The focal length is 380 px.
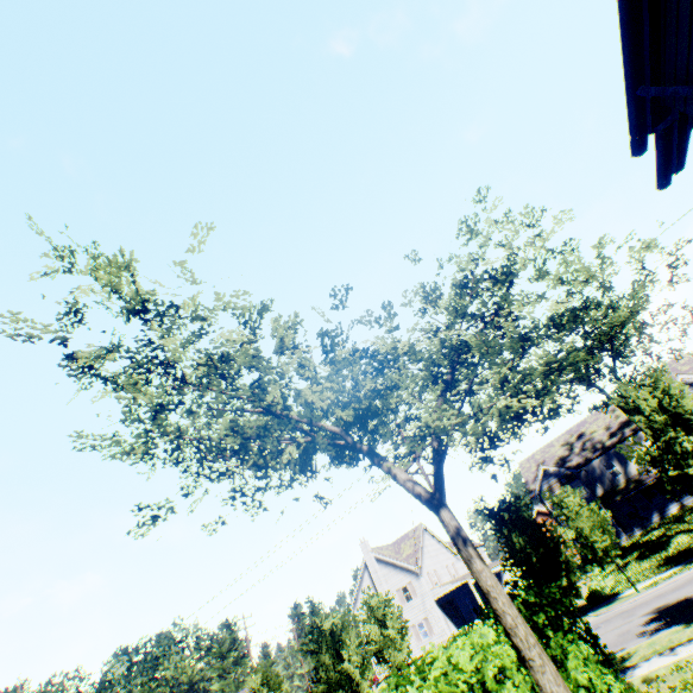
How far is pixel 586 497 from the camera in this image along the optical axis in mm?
36198

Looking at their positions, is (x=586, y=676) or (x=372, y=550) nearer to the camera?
(x=586, y=676)

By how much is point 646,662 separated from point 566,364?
10.3 m

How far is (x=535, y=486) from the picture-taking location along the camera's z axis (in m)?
38.6

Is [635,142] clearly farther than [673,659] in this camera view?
No

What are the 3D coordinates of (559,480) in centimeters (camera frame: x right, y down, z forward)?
(2160, 1359, 3800)

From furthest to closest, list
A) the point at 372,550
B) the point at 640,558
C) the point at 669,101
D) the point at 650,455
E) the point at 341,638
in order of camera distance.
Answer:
the point at 372,550 > the point at 640,558 > the point at 341,638 > the point at 650,455 > the point at 669,101

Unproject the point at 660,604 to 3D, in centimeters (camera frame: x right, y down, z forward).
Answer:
(1417, 1162, 1682)

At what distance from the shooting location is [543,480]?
38.9 meters

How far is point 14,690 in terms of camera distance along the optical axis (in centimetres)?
7959

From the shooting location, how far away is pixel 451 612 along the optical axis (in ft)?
135

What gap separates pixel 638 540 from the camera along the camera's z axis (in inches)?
1208

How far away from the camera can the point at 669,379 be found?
13596 millimetres

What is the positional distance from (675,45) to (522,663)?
423 inches

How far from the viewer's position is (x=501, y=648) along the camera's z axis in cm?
784

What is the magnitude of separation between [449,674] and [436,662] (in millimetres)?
1310

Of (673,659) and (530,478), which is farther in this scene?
(530,478)

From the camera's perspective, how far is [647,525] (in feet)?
111

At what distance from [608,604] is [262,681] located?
29.9 m

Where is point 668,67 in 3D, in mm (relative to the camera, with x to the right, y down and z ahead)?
(4286, -3718, 4849)

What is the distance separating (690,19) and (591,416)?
154 ft

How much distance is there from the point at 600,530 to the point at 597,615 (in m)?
4.50

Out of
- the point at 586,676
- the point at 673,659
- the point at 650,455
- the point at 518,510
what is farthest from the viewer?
the point at 518,510
